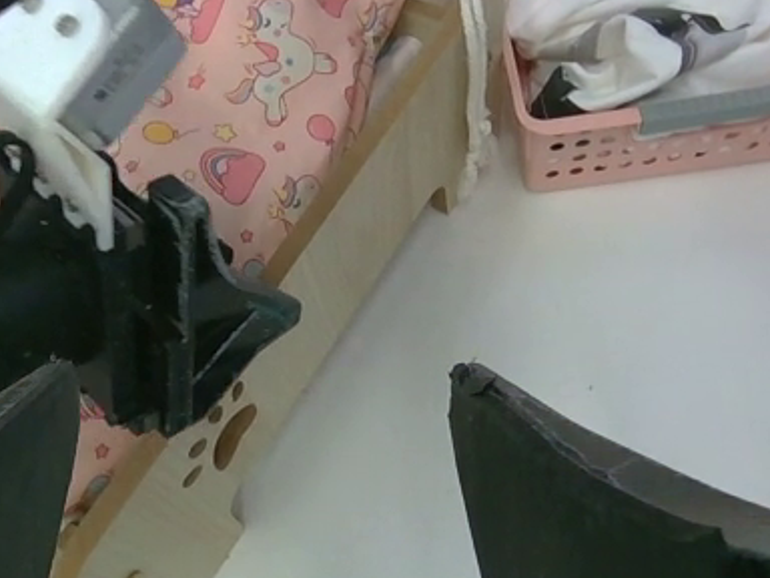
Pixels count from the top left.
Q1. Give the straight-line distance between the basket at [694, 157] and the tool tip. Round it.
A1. The distance from the fingertips to the basket at [694, 157] is 17 inches.

